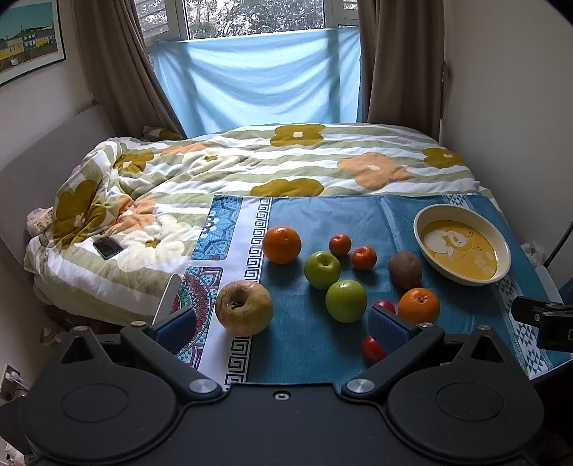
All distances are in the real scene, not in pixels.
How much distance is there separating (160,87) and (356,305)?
5.852ft

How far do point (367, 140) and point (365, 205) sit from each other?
2.684ft

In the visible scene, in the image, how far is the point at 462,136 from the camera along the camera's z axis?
1150mm

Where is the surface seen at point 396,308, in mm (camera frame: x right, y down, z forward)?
(164, 85, 351)

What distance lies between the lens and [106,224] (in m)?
0.882

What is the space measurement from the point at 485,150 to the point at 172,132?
187.6cm

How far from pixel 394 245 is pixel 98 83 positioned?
6.351 feet

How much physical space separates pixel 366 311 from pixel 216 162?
99.9 cm

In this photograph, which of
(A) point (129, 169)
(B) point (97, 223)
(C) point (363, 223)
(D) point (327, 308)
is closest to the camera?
(D) point (327, 308)

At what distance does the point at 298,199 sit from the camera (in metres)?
0.566

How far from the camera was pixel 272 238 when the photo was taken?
0.410 metres

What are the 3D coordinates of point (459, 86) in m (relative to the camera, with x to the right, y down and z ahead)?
(0.984, -0.896, 1.027)

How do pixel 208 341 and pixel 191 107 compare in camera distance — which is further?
pixel 191 107

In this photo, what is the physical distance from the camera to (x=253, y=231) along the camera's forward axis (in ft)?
1.644

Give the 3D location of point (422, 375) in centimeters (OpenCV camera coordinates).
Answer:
(3.9, 3.5, 6.1)

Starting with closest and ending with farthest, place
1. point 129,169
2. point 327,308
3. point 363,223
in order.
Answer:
point 327,308 → point 363,223 → point 129,169

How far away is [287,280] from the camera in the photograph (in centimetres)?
41.0

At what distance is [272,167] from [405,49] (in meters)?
1.096

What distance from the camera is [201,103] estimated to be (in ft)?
5.048

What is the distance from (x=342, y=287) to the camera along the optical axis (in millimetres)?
331

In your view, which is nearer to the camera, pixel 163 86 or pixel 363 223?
pixel 363 223

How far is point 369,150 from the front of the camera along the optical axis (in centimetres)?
111.8
